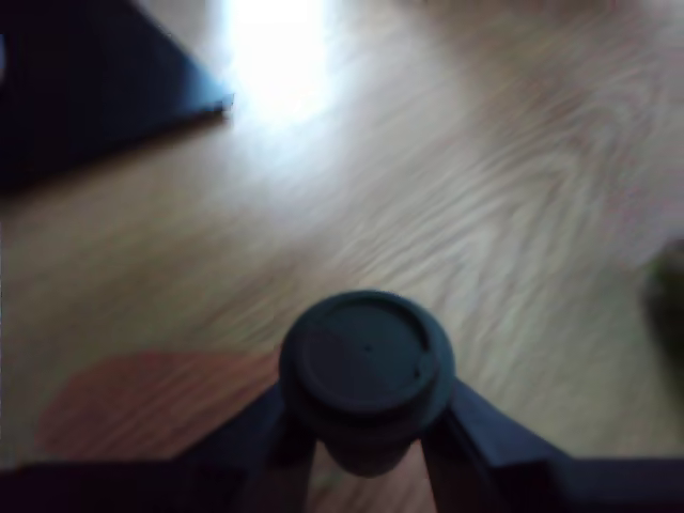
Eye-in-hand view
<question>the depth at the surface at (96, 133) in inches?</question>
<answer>About 7.8 in</answer>
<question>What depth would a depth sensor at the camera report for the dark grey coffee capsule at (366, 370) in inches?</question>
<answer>About 3.4 in</answer>
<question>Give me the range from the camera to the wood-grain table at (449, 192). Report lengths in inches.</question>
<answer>About 8.7 in</answer>
